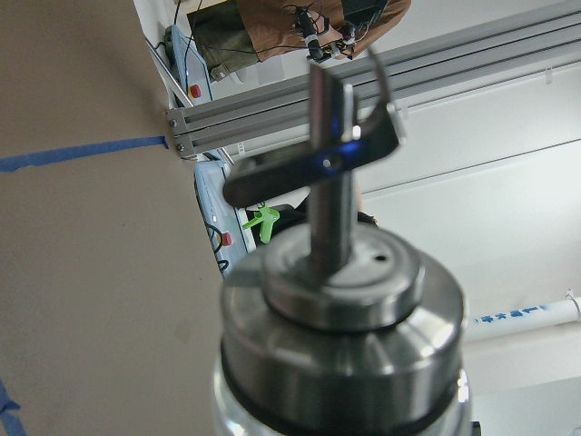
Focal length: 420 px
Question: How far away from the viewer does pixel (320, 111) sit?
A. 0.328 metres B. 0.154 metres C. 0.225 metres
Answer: B.

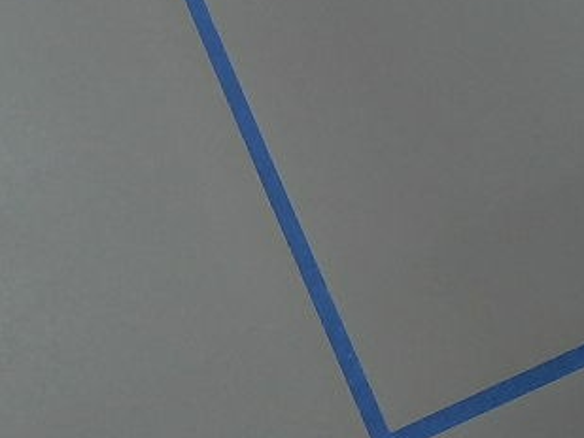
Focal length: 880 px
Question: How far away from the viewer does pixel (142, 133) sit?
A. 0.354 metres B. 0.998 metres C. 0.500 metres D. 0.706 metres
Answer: C.

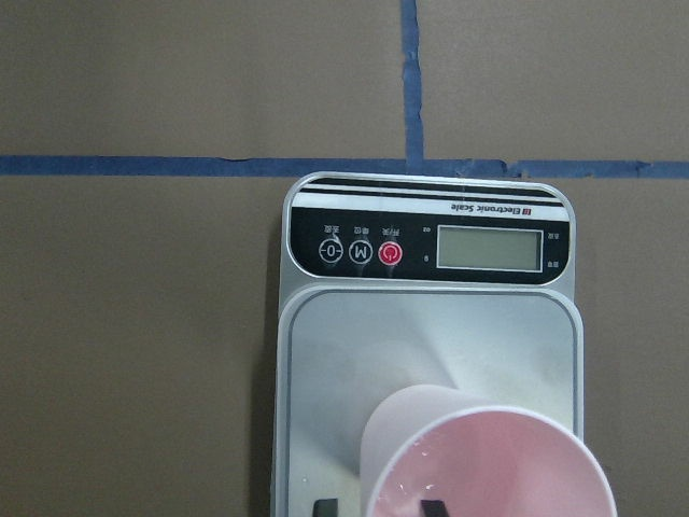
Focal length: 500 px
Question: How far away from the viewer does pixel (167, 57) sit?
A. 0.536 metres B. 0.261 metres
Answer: B.

